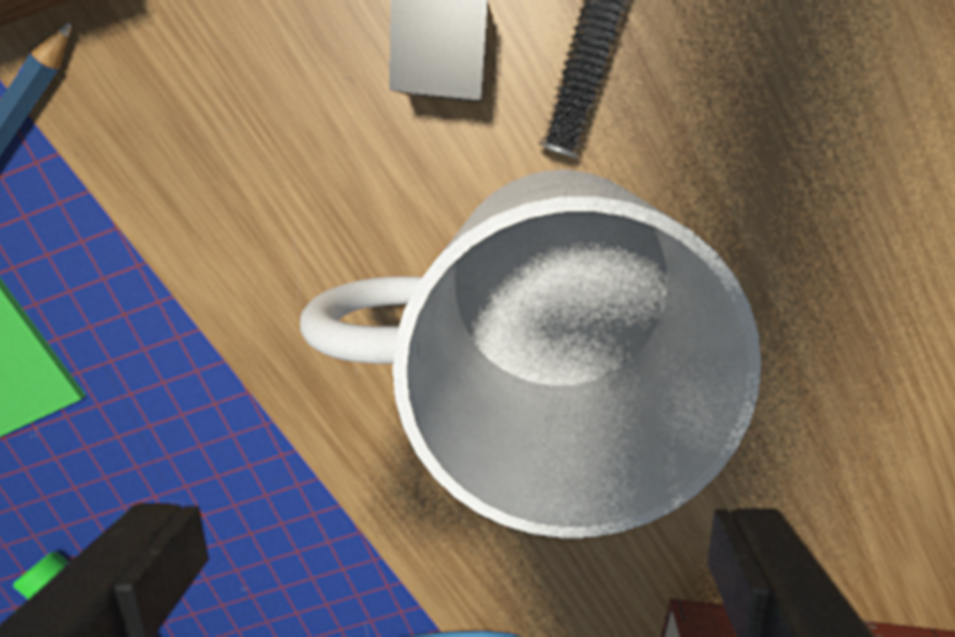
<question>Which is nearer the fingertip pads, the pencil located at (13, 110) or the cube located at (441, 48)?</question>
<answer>The cube.</answer>
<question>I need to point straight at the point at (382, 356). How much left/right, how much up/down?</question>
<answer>Left 27 millimeters; up 4 millimeters.</answer>
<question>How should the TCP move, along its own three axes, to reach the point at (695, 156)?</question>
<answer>Right 75 millimeters; up 50 millimeters; forward 152 millimeters.</answer>
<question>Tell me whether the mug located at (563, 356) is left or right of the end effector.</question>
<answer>Right.</answer>
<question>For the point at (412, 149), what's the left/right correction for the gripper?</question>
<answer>Left 32 millimeters.</answer>
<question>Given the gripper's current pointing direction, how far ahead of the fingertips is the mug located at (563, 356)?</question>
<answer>147 millimeters.</answer>
